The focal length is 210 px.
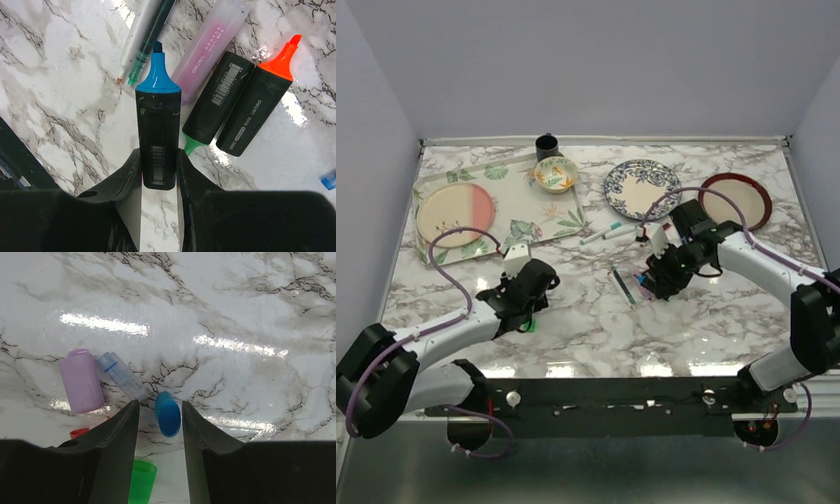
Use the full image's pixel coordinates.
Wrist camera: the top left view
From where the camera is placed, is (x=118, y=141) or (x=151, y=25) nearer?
(x=151, y=25)

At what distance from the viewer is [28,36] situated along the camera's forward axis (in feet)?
0.643

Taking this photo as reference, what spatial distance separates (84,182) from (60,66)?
137mm

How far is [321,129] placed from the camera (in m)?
0.162

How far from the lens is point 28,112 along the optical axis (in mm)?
233

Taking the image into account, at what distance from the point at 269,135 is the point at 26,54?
0.244 metres

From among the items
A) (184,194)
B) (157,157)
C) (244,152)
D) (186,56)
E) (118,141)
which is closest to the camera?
(184,194)

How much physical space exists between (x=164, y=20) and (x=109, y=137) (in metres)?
0.125

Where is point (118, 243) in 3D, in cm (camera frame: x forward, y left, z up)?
(7.1, 1.8, -4.1)

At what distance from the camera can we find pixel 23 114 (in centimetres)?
23.5

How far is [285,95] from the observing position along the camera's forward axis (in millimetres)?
158

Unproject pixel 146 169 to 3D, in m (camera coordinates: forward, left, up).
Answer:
(0.137, 0.015, -0.028)

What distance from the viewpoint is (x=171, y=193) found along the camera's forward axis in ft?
0.736

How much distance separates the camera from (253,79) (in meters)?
0.148

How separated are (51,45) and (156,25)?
108 mm

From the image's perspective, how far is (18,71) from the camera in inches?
8.45

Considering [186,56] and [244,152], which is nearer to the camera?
[186,56]
